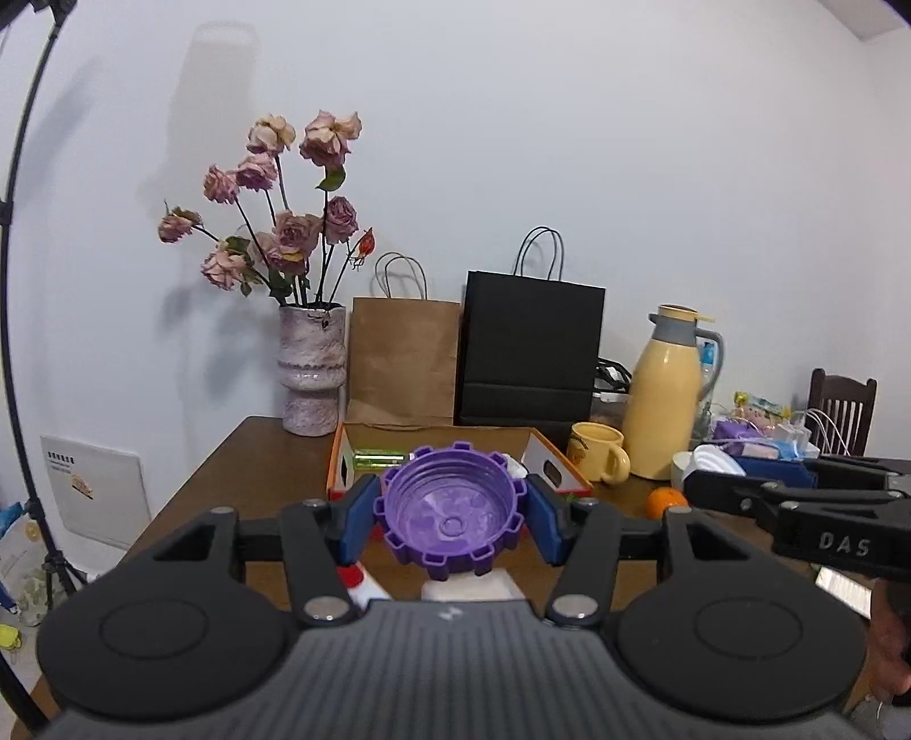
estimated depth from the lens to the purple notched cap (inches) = 5.7
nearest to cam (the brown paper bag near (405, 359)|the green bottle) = green bottle
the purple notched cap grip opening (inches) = 1.9
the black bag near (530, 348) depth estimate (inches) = 30.0
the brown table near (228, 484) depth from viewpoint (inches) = 21.5
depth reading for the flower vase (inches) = 28.3
